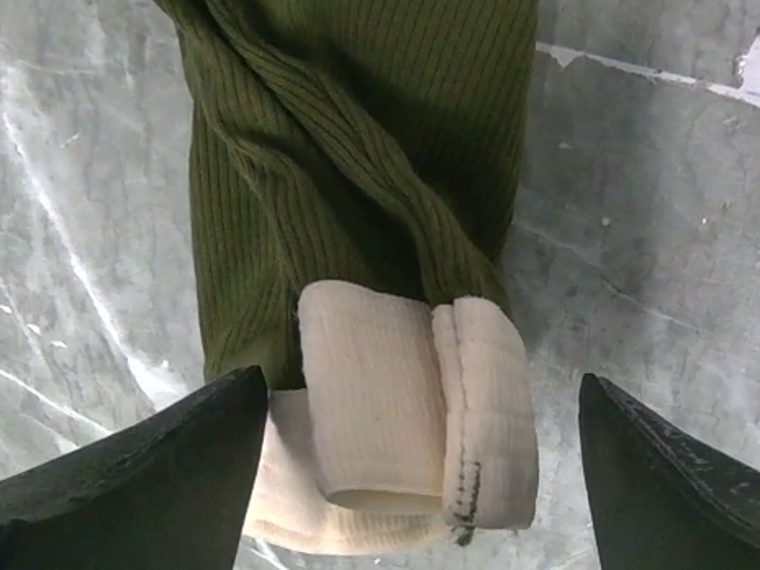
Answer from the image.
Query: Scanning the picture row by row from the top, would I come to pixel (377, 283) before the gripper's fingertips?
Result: Yes.
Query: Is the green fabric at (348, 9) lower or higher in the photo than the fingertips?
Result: In the photo, the green fabric at (348, 9) appears higher than the fingertips.
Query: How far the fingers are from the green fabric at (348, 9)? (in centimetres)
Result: I estimate 7.8 cm.
